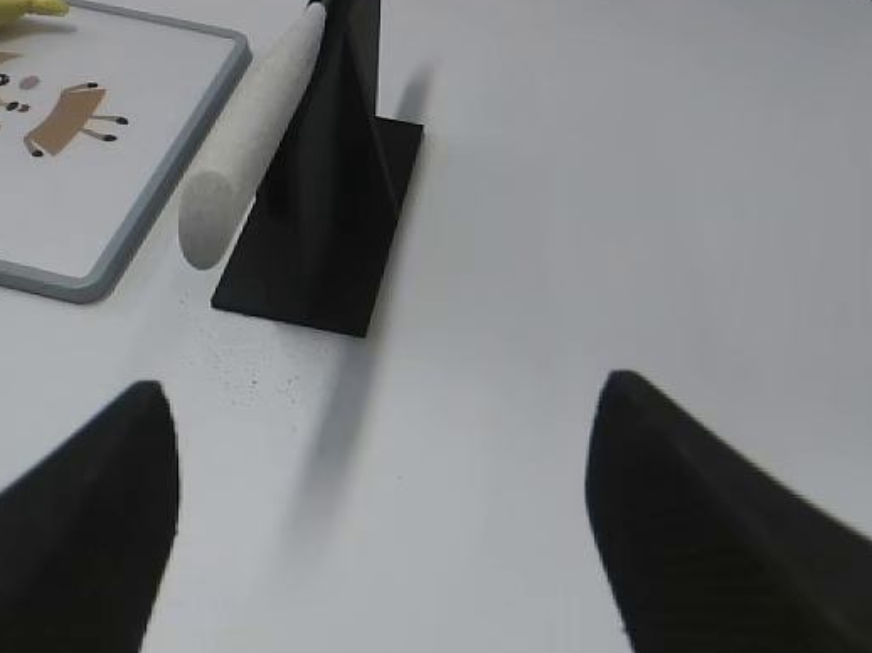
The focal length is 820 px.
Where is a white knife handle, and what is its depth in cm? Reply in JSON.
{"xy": [231, 162], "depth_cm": 26.4}
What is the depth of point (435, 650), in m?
0.32
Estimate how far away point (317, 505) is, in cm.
34.8
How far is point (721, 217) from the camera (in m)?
0.47
